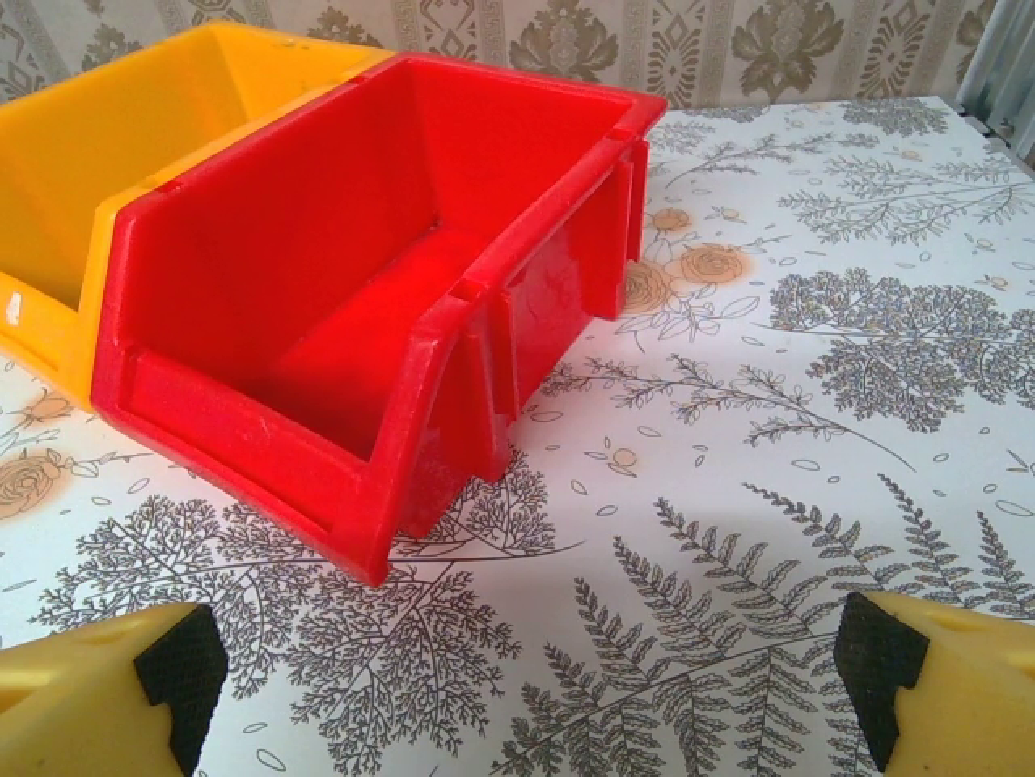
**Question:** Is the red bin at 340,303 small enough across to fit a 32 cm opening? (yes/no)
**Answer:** yes

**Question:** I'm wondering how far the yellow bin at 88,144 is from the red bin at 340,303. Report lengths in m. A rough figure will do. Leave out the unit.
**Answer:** 0.13

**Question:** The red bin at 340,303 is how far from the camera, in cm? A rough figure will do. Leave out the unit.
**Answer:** 27

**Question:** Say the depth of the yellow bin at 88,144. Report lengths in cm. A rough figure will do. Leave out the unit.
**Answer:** 27

